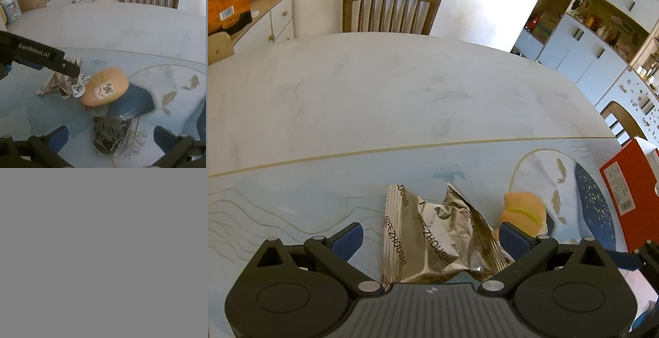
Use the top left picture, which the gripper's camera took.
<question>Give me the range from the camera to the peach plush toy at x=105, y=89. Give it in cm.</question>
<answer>20.6 centimetres</answer>
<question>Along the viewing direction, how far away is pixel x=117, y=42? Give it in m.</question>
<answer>0.346 metres</answer>
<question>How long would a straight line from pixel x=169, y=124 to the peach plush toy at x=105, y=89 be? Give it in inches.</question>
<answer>4.4 inches</answer>
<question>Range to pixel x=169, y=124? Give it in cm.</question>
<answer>20.4 centimetres</answer>
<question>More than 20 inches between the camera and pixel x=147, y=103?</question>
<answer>no</answer>
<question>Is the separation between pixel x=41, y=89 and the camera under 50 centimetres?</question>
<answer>yes</answer>
